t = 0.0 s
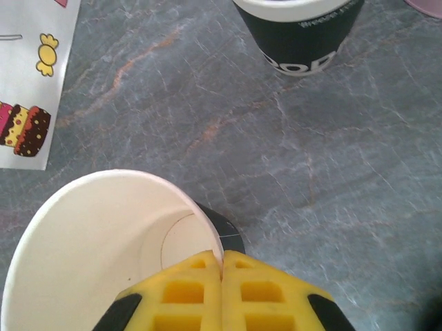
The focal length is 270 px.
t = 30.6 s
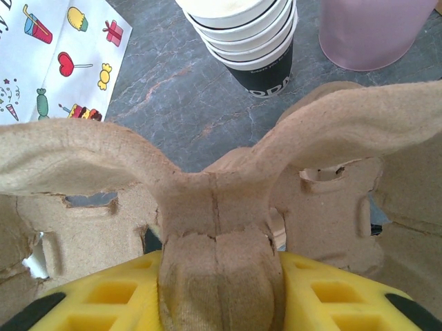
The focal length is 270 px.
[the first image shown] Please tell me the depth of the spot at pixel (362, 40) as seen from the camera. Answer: 20.4 cm
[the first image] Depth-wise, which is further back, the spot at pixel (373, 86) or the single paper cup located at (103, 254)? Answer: the spot at pixel (373, 86)
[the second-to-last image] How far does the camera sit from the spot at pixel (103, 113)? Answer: 26.7 cm
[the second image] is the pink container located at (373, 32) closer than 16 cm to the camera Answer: no
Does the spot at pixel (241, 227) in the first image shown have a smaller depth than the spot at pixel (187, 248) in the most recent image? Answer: no
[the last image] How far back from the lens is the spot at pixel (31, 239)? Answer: 10.8 cm
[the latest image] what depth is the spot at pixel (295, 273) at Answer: 7.4 cm
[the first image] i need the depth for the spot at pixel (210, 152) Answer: 23.1 cm
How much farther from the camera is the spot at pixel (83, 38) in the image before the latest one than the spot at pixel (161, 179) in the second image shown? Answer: 21.5 cm
